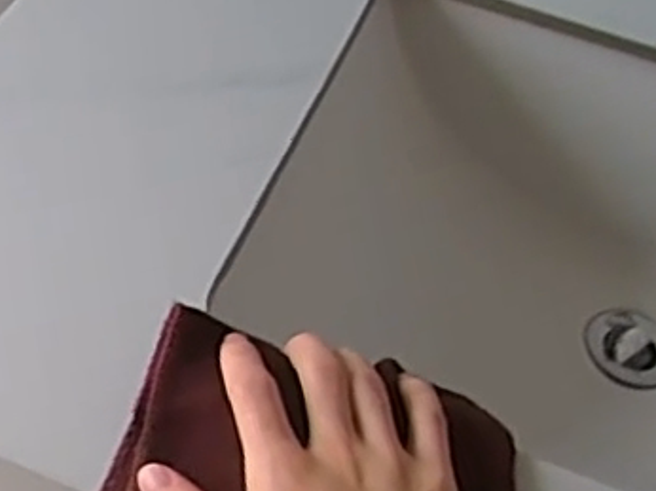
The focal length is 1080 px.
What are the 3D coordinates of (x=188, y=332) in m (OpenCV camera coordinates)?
(-0.059, 0.037, 0.449)

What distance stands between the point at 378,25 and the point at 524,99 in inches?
4.41

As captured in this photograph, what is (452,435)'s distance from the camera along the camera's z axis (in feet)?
1.411

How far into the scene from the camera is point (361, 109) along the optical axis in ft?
2.346

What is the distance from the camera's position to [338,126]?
0.713 metres

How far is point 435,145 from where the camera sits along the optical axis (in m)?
0.738

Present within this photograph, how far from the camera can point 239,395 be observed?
0.421 meters

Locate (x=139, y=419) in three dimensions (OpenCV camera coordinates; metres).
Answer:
(-0.075, 0.069, 0.423)

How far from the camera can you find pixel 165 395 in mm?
429

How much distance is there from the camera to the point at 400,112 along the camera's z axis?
72.3 cm

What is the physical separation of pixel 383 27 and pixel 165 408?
0.346 m

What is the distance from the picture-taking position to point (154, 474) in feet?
1.321

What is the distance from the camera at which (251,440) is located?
0.408 meters

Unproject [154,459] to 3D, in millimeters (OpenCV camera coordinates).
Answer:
(-67, 82, 410)
